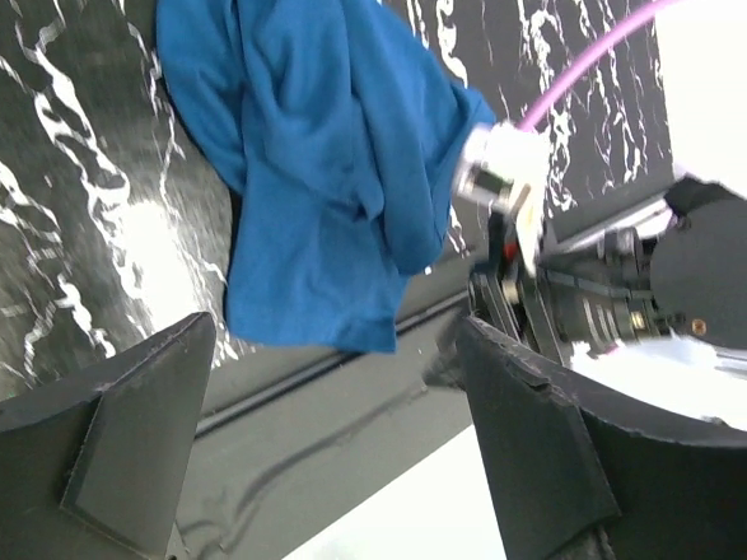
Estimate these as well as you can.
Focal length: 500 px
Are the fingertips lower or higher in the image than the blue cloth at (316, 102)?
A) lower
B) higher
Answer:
A
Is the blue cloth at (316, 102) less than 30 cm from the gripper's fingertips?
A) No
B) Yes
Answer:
B
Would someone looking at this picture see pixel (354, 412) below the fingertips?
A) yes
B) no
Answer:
A
